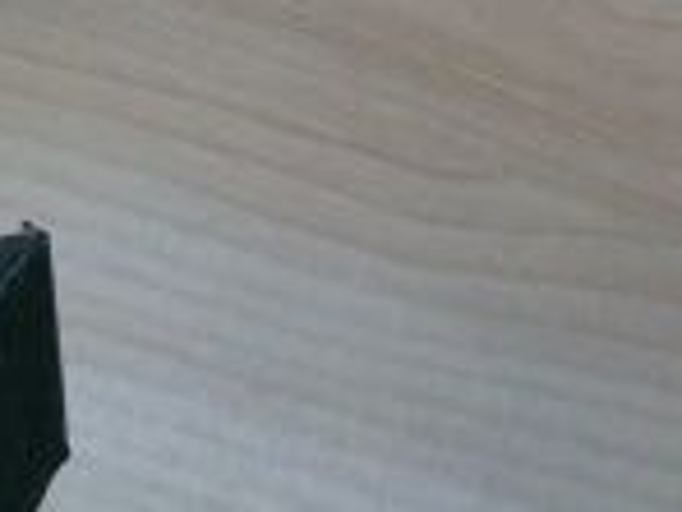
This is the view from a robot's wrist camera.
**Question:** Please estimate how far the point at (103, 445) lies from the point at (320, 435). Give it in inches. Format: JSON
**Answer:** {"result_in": 1.3}

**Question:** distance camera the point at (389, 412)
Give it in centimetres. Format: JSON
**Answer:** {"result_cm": 16.0}

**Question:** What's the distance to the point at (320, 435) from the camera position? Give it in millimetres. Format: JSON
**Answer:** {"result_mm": 158}

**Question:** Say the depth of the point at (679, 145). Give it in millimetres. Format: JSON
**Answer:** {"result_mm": 187}

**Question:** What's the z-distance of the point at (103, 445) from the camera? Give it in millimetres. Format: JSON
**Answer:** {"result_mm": 156}

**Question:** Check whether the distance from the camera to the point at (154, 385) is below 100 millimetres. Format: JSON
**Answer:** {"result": false}

